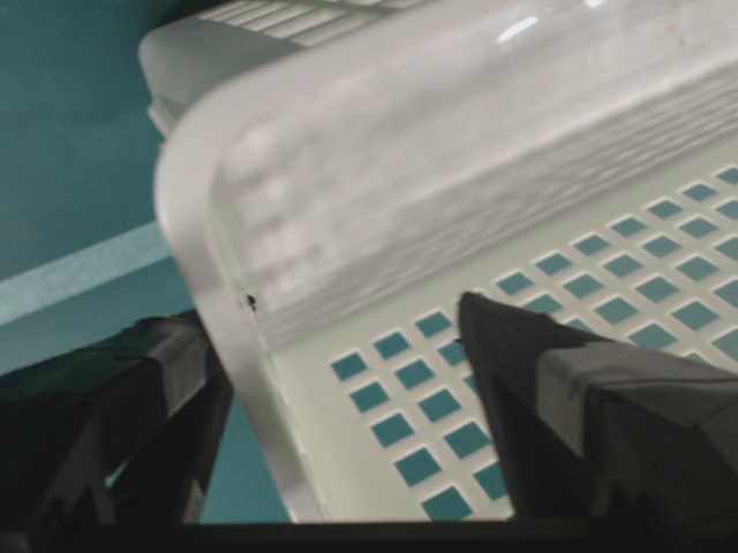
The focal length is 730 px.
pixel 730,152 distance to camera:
27.4 cm.
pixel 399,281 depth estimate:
25.1 cm.
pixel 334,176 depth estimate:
22.7 cm.
